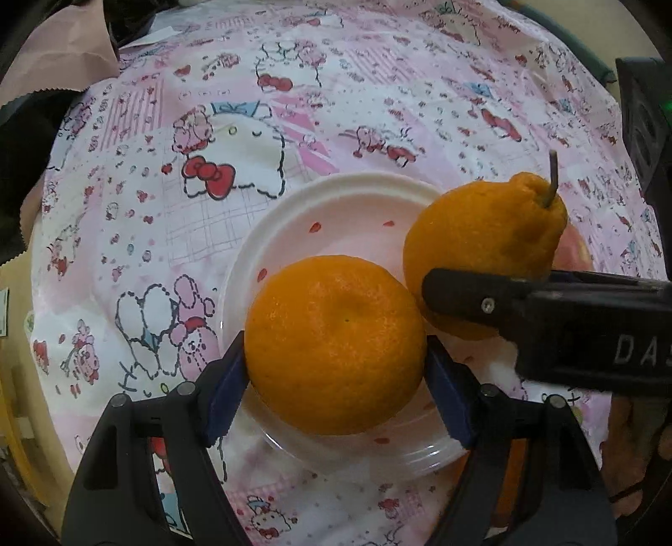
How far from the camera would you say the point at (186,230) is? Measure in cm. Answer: 16.2 centimeters
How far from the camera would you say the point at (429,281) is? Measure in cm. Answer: 10.8 centimeters
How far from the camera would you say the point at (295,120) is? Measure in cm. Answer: 21.1 centimeters
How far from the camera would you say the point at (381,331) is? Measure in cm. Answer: 8.7 centimeters
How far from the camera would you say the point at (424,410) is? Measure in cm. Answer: 14.4 centimeters
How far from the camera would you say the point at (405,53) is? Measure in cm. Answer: 27.1 centimeters
